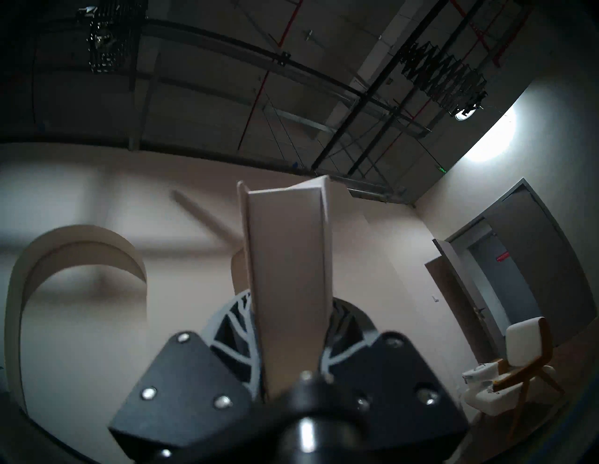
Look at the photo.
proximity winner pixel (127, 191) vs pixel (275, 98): pixel (127, 191)
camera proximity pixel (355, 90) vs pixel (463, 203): pixel (355, 90)
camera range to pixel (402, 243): 3.12 m
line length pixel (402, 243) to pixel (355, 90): 2.12 m
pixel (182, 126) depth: 3.48 m
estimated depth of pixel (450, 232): 3.45 m
